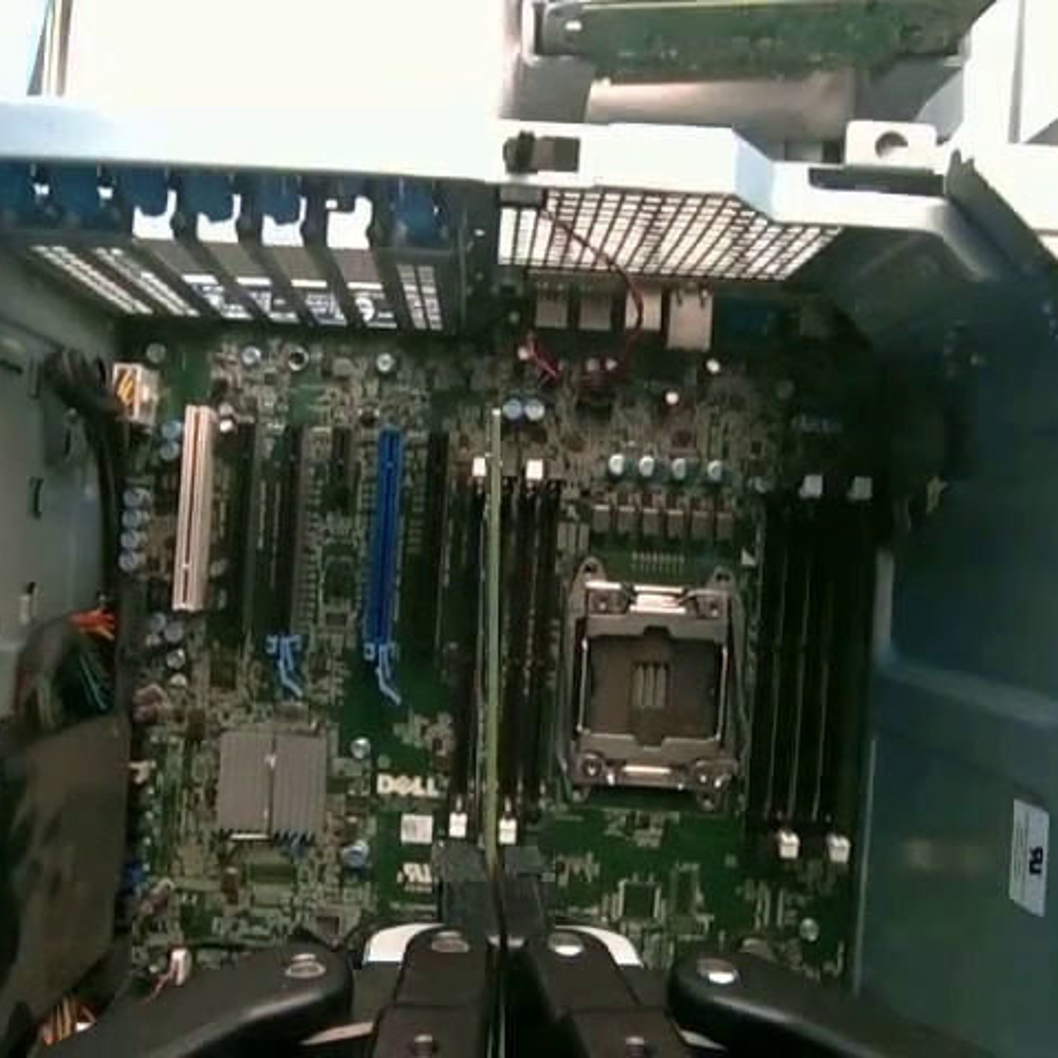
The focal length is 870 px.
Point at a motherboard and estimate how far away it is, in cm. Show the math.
Pixel: (633, 704)
Opposite edges: (134, 656), (868, 640)
Span in the image = √((868 − 134)² + (656 − 640)²) = 734 px
Actual span ≈ 31.4 cm
Depth = focal length × actual span ÷ span in the image = 870 × 31.4 ÷ 734 = 37.2 cm
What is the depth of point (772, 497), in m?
0.367
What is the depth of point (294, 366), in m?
0.377
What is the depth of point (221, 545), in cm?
37.5
